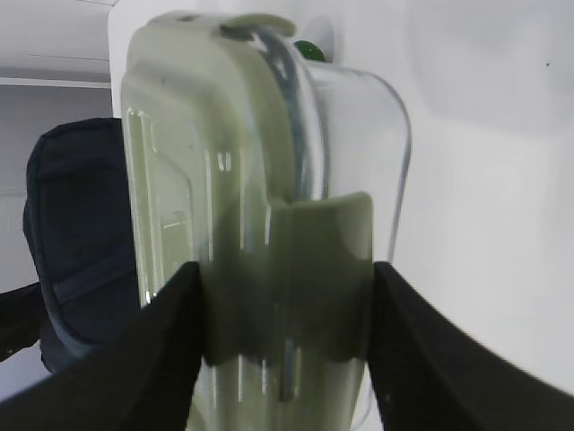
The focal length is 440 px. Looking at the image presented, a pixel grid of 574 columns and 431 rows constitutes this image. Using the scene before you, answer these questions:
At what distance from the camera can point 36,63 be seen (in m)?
1.17

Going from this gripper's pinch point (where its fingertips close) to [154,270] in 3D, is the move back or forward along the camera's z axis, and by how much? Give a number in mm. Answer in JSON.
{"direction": "forward", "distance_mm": 32}

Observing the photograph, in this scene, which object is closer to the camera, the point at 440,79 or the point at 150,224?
the point at 150,224

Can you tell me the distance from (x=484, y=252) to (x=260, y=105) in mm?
201

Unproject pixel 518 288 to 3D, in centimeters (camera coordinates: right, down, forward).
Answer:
(11.9, 4.6, 23.0)

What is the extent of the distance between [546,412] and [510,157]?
194 millimetres

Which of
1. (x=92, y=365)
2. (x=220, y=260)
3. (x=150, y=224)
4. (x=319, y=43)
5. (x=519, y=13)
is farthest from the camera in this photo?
(x=319, y=43)

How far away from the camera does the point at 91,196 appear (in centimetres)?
38.9

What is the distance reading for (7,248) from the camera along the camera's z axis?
4.268 feet

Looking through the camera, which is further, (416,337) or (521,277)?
(521,277)

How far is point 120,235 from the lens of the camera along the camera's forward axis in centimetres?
38.2

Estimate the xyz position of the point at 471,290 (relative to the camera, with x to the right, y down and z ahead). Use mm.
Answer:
(104, 52, 253)

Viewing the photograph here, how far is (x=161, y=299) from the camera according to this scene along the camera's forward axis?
94mm

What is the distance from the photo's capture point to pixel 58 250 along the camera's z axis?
0.36 metres

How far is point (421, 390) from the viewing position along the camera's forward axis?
74mm

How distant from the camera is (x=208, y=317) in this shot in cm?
10.8

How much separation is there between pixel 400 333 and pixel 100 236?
1.124ft

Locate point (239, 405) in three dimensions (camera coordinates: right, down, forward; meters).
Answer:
(-0.012, 0.050, 0.107)

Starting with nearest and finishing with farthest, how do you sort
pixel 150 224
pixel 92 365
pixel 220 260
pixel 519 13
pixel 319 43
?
pixel 92 365
pixel 220 260
pixel 150 224
pixel 519 13
pixel 319 43

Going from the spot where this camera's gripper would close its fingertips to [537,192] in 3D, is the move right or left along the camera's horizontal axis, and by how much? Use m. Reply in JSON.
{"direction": "right", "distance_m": 0.123}

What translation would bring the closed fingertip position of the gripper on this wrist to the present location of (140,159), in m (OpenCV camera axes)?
(-0.047, -0.038, 0.023)

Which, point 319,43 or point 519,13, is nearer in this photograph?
point 519,13

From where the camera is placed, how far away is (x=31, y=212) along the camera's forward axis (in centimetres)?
37.0

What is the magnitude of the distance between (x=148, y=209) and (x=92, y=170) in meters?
0.28

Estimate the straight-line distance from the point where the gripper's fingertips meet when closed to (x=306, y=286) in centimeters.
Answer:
3.1

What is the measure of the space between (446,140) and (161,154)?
0.18 m

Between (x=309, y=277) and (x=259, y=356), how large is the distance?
0.073ft
